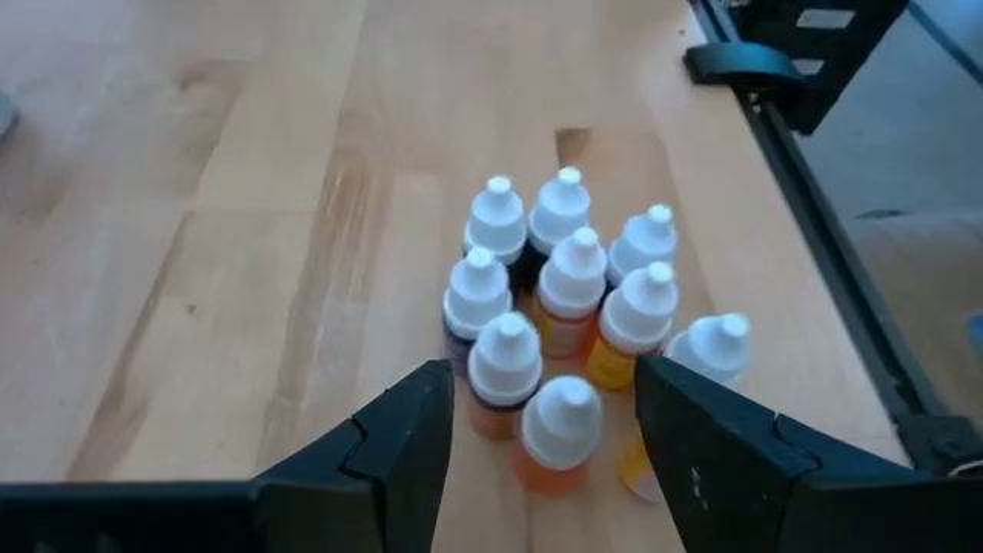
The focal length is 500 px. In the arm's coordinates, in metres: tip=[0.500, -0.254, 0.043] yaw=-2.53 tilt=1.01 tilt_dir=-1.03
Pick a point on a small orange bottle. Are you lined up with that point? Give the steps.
Small orange bottle: pixel (561, 415)
Where the gripper would land, going straight down: (539, 374)
Error right in the picture ~ 0.003 m
Error up in the picture ~ -0.011 m
Picture right, in the arm's axes = (cos(yaw), sin(yaw)) = (cos(-2.53), sin(-2.53)) = (-0.819, -0.574)
Picture up, in the arm's axes = (-sin(yaw), cos(yaw)) = (0.574, -0.819)
Move = error right * picture right + error up * picture up = 0.003 * (-0.819, -0.574) + (-0.011) * (0.574, -0.819) = (-0.009, 0.007) m
New position = tip + move = (0.500, -0.254) + (-0.009, 0.007) = (0.491, -0.247) m
Length of the move = sqrt((-0.009)**2 + 0.007**2) = 0.011 m
Lined up (within 0.02 m)? 0.011 < 0.02, so yes
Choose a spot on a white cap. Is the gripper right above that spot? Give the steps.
White cap: pixel (561, 209)
Where the gripper would land, going straight down: (539, 374)
Error right in the picture ~ 0.007 m
Error up in the picture ~ 0.046 m
Picture right, in the arm's axes = (cos(yaw), sin(yaw)) = (cos(-2.53), sin(-2.53)) = (-0.819, -0.574)
Picture up, in the arm's axes = (-sin(yaw), cos(yaw)) = (0.574, -0.819)
Move = error right * picture right + error up * picture up = 0.007 * (-0.819, -0.574) + 0.046 * (0.574, -0.819) = (0.021, -0.042) m
New position = tip + move = (0.500, -0.254) + (0.021, -0.042) = (0.521, -0.296) m
Length of the move = sqrt(0.021**2 + (-0.042)**2) = 0.047 m
Lined up (within 0.02 m)? 0.047 >= 0.02, so no
